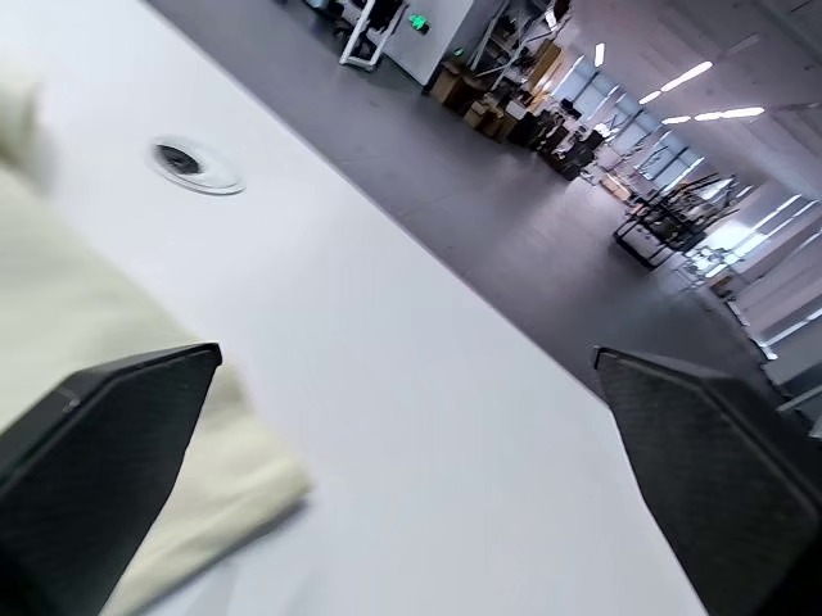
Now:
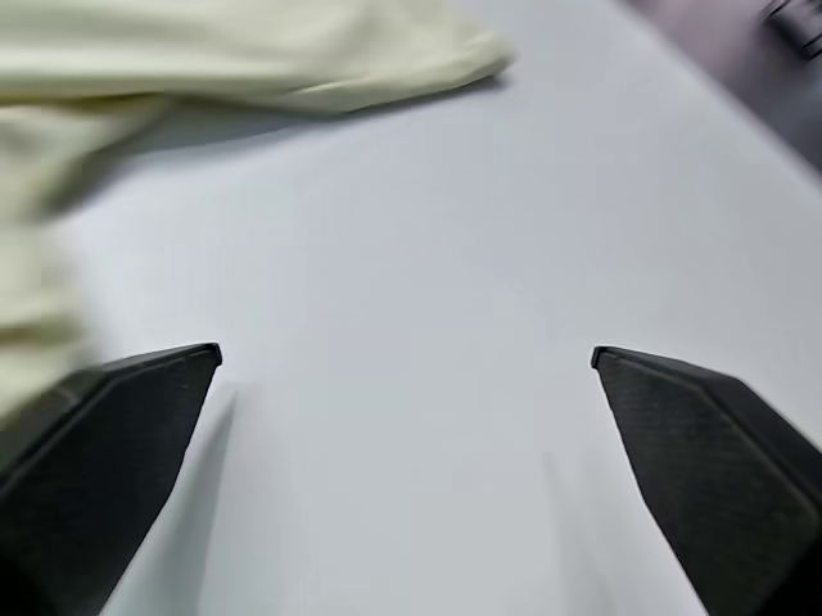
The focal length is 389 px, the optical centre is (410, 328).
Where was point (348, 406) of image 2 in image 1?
out of view
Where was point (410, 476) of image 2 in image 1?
out of view
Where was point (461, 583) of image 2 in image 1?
out of view
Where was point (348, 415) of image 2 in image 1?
out of view
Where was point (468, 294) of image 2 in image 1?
out of view
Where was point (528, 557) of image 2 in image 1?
out of view
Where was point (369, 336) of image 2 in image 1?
out of view
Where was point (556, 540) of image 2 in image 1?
out of view
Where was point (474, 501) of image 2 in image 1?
out of view
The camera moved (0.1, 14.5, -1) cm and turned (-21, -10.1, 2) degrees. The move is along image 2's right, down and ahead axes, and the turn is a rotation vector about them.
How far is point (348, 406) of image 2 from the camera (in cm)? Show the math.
In image 1: out of view, so can't triangulate
Depth: about 12.6 cm
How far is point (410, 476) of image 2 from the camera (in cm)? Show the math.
In image 1: out of view, so can't triangulate
Depth: about 12.1 cm
